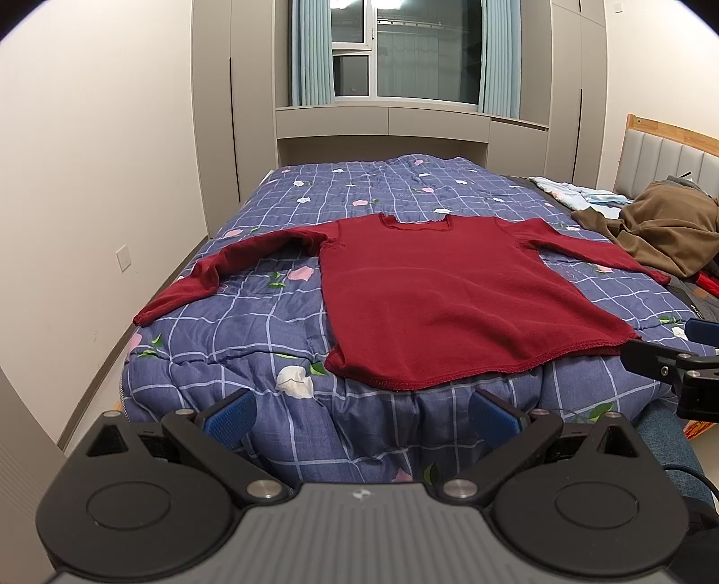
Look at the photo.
What's the camera depth reading for point (382, 211)?
31.9 inches.
Give a pixel on a quilt, and its distance along the optical axis in inches.
(251, 324), 15.0 inches
What distance separates point (281, 430) from the camera?
10.6 inches.
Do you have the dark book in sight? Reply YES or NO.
NO.
